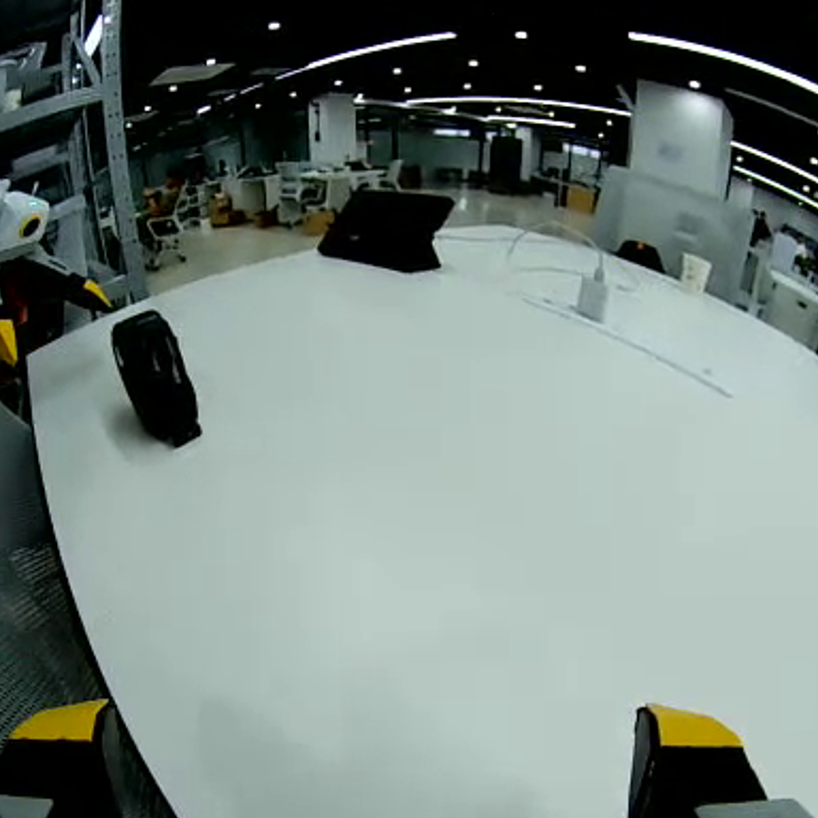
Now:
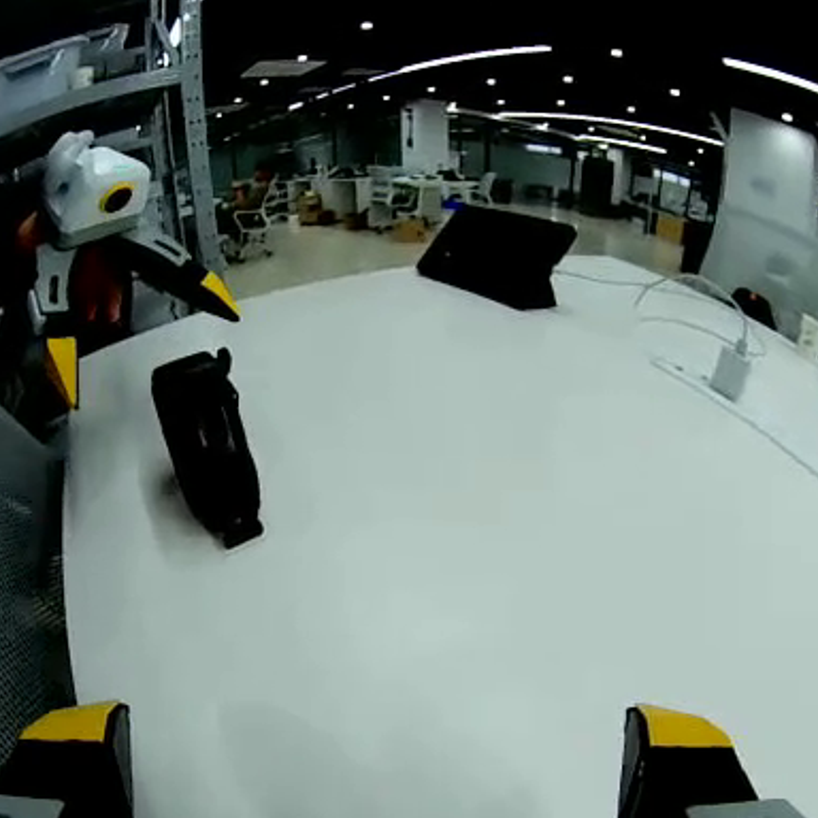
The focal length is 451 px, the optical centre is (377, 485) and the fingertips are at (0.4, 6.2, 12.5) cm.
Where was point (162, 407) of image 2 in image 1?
[123, 354]
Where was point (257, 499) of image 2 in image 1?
[195, 415]
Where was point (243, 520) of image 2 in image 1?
[187, 427]
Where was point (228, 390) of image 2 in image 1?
[172, 336]
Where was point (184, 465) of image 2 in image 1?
[137, 395]
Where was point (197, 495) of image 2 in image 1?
[150, 415]
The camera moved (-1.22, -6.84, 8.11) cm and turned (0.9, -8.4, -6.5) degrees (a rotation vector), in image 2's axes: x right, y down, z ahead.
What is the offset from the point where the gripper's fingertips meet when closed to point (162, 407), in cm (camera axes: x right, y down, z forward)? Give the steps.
Same point in image 1: (123, 354)
Lens distortion: too large to triangulate
Estimated depth ≈ 23.9 cm
Right of the camera ≈ -12.5 cm
Down from the camera ≈ -4.5 cm
Offset = (right, down, depth) - fingertips = (-12.5, -4.5, 23.9) - (0.4, 6.2, 12.5) = (-12.9, -10.7, 11.4) cm
Between the fingers? no
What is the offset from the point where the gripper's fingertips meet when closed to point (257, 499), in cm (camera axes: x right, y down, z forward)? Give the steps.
Same point in image 1: (195, 415)
Lens distortion: too large to triangulate
Estimated depth ≈ 24.7 cm
Right of the camera ≈ -6.8 cm
Down from the camera ≈ 0.8 cm
Offset = (right, down, depth) - fingertips = (-6.8, 0.8, 24.7) - (0.4, 6.2, 12.5) = (-7.2, -5.4, 12.2) cm
Between the fingers? no
